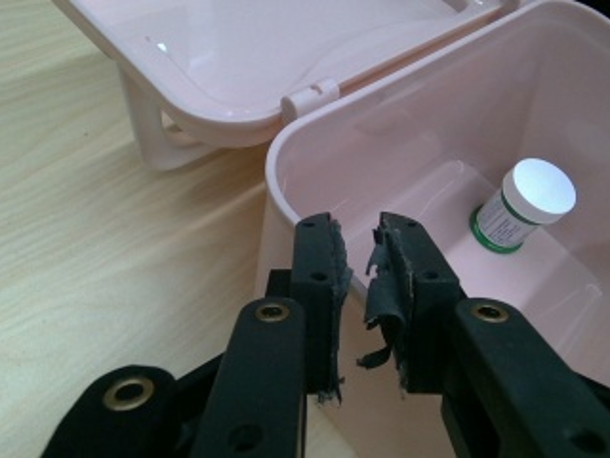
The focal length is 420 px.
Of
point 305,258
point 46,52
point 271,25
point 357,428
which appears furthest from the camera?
point 46,52

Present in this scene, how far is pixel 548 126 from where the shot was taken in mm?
253

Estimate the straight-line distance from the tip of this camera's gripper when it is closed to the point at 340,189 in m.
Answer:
0.097

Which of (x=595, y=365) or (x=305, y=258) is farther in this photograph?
(x=595, y=365)

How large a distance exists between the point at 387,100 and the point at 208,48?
0.297ft

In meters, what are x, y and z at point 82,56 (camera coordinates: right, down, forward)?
(-0.161, -0.125, 0.305)

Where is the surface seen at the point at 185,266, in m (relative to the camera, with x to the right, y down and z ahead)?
(-0.067, 0.021, 0.237)

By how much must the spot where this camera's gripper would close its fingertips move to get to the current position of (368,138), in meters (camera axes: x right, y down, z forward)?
(0.014, -0.047, 0.067)

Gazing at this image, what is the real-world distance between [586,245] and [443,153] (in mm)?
114

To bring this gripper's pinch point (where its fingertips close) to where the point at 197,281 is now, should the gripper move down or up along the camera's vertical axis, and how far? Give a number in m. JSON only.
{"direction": "down", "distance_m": 0.022}

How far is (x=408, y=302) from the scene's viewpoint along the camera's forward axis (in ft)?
0.260

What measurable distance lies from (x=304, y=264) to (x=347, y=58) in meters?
0.134

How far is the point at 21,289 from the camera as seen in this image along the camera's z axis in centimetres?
21.6

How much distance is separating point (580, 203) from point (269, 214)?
242mm

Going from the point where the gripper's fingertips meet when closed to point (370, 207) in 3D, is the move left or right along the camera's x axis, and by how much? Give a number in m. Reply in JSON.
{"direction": "right", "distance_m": 0.029}

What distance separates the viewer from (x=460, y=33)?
0.667ft

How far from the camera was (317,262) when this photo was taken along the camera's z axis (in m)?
0.083

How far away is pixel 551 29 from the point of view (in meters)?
0.221

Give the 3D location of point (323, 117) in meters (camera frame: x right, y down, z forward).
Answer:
(0.006, -0.036, 0.135)

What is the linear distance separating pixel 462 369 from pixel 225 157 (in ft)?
0.774

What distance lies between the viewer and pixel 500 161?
0.290 m

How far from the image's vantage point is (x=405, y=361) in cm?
8.1

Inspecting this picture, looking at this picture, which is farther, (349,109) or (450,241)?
(450,241)

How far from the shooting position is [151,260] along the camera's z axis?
23.5 cm

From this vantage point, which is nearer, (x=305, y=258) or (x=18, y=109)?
(x=305, y=258)

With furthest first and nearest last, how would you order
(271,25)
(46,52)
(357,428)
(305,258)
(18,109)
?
(46,52)
(18,109)
(271,25)
(357,428)
(305,258)

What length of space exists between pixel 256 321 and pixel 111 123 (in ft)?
0.837
